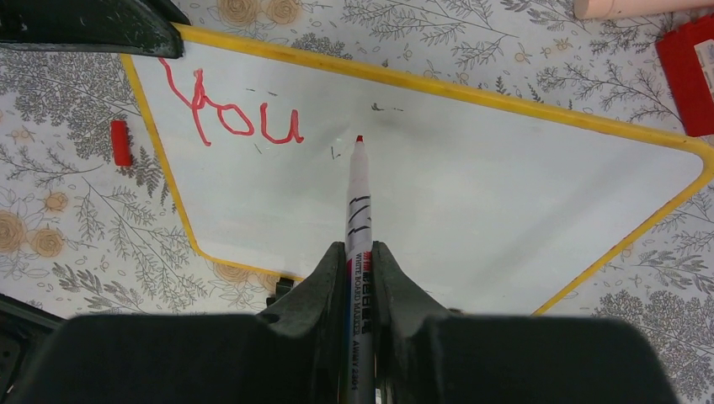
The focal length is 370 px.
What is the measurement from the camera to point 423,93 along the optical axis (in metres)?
0.170

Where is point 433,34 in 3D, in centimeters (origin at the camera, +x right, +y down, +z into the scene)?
(6.8, -16.0, 33.7)

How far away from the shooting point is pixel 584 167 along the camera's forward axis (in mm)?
189

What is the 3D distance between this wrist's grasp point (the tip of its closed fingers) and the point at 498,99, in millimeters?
95

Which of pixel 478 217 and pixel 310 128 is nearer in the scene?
pixel 310 128

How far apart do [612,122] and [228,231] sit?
0.254 meters

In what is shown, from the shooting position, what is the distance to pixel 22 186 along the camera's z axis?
1.096ft

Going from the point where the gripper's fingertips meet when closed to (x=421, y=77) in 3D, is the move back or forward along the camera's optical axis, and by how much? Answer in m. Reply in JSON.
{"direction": "forward", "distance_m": 0.018}

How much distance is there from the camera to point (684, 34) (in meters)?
0.315

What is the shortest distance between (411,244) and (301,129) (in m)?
0.120

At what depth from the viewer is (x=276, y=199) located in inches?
9.68

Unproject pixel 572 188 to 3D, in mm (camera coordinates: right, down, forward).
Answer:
(117, -10, 201)

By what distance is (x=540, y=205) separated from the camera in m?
0.215

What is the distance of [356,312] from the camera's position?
0.361 feet

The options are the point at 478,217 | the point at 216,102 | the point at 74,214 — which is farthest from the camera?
the point at 74,214

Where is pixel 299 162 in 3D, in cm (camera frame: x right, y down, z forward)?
(-3.6, -2.6, 21.7)

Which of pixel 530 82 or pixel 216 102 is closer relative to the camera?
pixel 216 102

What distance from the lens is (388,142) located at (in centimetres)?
19.7

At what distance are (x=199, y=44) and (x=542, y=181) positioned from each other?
0.189 metres

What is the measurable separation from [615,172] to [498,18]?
217 millimetres

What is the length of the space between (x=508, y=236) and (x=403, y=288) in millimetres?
171

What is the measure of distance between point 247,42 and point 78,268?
1.003 ft

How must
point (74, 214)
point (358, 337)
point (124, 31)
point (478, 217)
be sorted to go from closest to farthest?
point (358, 337)
point (124, 31)
point (478, 217)
point (74, 214)

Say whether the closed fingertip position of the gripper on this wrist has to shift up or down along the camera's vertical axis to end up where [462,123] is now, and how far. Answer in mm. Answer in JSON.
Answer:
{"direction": "up", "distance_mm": 59}

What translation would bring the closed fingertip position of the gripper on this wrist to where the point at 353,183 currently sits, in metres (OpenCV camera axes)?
(-0.002, -0.028, 0.002)

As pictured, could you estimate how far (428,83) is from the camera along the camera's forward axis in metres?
0.167

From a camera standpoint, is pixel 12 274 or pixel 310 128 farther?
pixel 12 274
